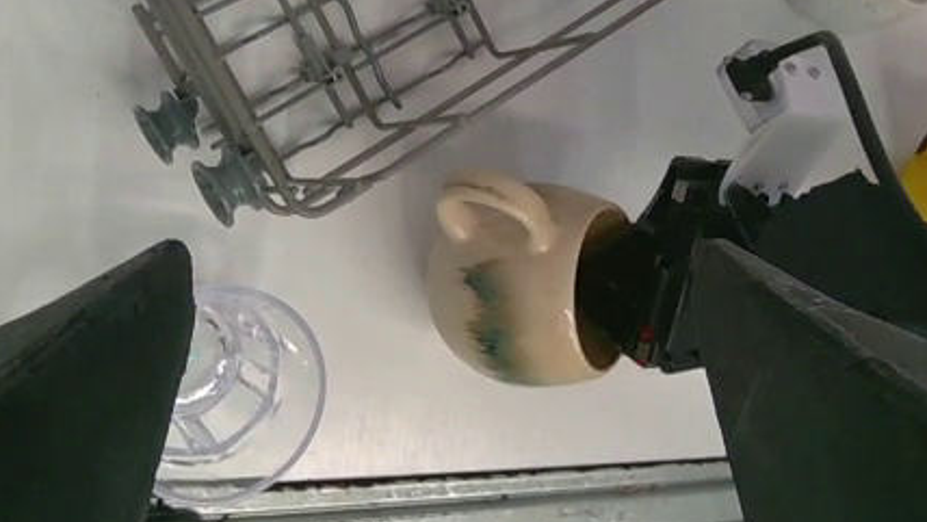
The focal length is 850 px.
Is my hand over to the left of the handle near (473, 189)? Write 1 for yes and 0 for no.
1
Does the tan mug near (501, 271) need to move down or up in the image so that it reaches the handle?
Up
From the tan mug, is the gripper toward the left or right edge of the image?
Left
